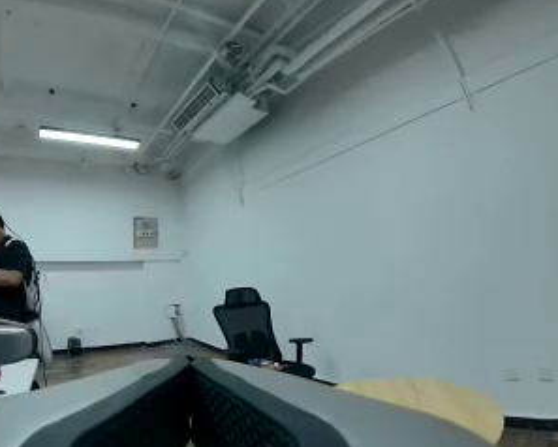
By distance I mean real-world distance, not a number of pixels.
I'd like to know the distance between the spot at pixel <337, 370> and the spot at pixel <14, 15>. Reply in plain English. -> I'd say 4.41m.
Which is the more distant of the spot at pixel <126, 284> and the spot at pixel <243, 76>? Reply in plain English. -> Farther: the spot at pixel <126, 284>
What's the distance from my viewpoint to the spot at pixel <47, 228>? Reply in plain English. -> Looks like 3.33m.
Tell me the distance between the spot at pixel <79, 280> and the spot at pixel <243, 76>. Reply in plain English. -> Approximately 3.73m.
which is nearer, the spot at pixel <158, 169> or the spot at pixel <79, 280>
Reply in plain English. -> The spot at pixel <79, 280> is nearer.
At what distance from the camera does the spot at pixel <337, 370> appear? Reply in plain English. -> Estimated at 2.53m.
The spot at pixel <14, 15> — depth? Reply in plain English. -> 1.45m or so.
